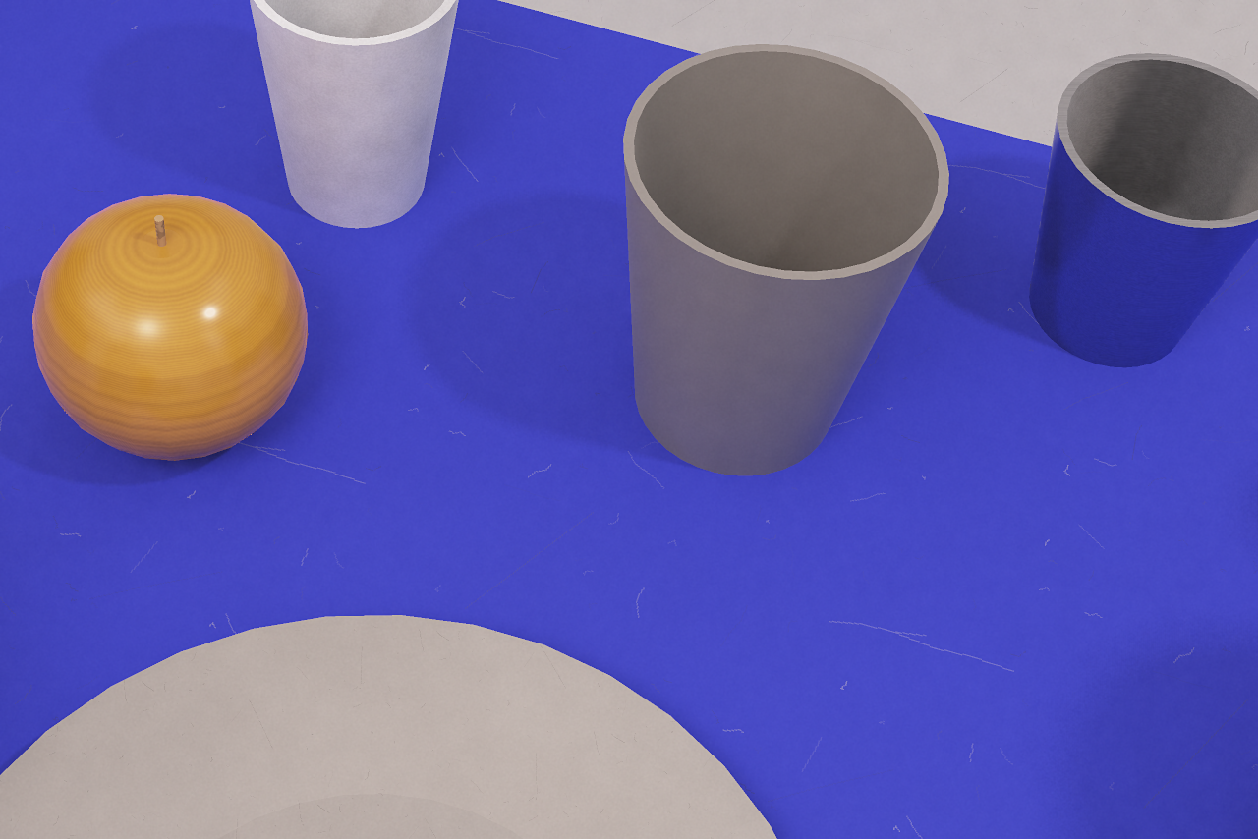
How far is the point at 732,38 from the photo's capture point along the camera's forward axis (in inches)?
69.09

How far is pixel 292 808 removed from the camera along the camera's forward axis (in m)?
0.553

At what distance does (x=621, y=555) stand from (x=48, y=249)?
0.708 feet

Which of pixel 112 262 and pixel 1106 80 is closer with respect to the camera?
pixel 112 262

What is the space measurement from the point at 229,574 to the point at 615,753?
12.7 centimetres

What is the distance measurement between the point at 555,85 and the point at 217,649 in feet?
0.869

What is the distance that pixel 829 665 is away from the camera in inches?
23.67

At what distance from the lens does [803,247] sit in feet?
2.124

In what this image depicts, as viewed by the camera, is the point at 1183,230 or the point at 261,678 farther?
the point at 1183,230

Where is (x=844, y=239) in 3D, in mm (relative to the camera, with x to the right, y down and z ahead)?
(66, -55, 634)

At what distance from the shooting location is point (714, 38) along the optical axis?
175.3cm

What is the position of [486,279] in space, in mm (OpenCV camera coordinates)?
(-47, -46, 679)

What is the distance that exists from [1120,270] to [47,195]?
0.349 metres

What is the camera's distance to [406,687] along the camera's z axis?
1.870 feet

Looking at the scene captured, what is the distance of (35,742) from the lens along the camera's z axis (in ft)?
1.791

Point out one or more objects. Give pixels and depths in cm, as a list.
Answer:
- cup (775, 200): 63.9 cm

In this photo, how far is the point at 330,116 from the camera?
0.639 m
